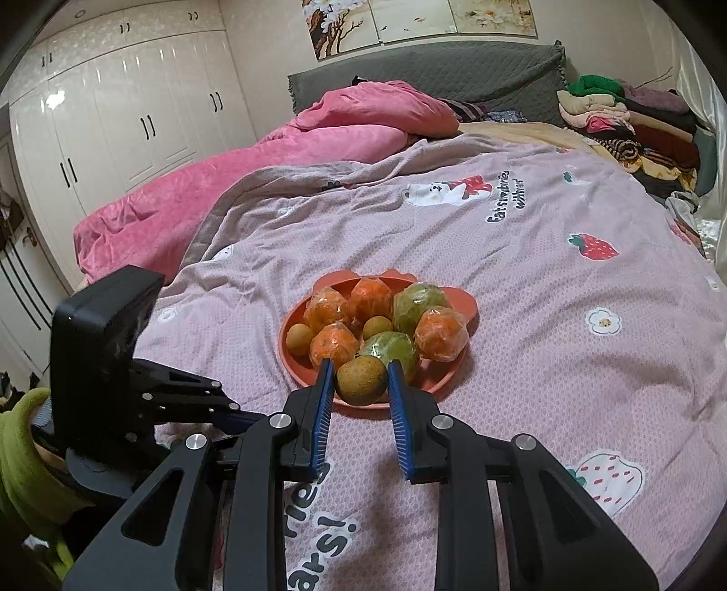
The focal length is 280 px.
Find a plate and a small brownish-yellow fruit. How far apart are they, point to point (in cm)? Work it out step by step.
Plate: pixel (300, 368), depth ~ 21.9 cm
Small brownish-yellow fruit: pixel (361, 380), depth ~ 11.1 cm
Gap in the image plane ~ 5.4 cm
Depth gap = 21.9 - 11.1 = 10.8 cm
Distance = sqrt(gap in the image plane**2 + depth gap**2) = sqrt(5.4**2 + 10.8**2) = 12.1 cm
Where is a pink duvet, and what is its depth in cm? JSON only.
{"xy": [205, 191], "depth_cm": 44.7}
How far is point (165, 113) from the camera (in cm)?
152.6
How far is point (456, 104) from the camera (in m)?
1.26
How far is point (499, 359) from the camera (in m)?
0.18
